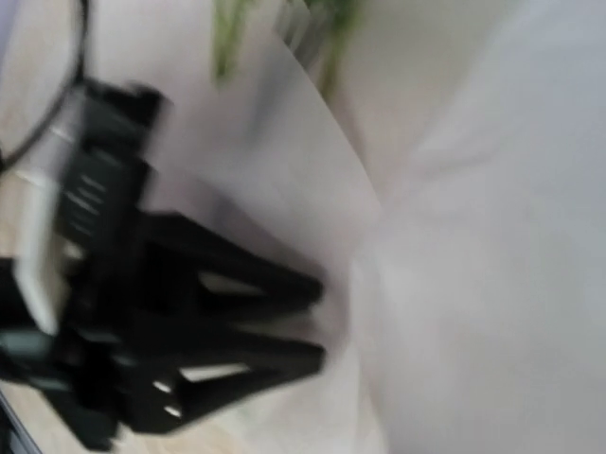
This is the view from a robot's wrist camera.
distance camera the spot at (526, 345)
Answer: around 16.5 cm
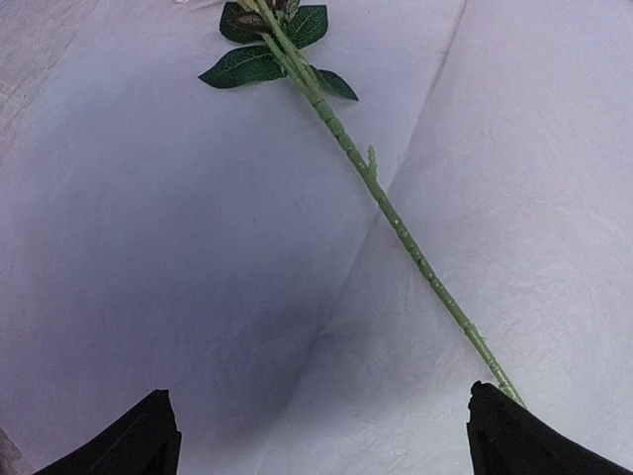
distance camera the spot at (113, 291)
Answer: around 16.2 cm
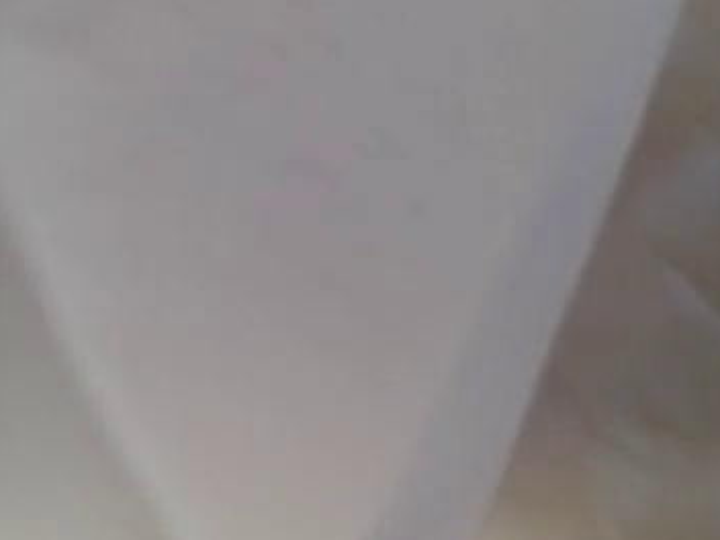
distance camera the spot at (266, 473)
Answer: around 19.9 cm
